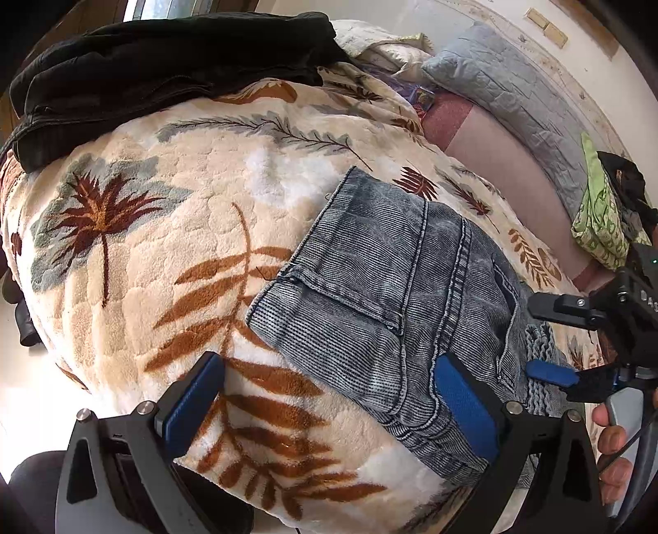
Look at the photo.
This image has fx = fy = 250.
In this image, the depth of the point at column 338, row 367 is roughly 8.7 cm.
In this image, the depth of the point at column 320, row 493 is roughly 9.5 cm.
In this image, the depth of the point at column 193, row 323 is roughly 11.1 cm.
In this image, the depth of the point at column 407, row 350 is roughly 11.2 cm.
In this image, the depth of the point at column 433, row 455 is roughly 10.5 cm.
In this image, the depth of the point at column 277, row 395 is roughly 10.9 cm.
